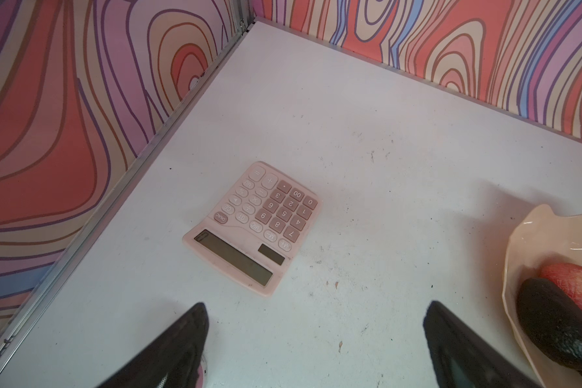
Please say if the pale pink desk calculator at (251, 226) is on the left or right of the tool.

left

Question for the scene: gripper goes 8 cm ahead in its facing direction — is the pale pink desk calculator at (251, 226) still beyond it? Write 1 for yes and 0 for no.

1

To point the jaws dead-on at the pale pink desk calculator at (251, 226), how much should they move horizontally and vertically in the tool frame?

left by 7.7 cm, then down by 7.4 cm

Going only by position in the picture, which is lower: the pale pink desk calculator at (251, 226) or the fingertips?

the fingertips

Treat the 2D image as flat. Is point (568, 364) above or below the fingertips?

below

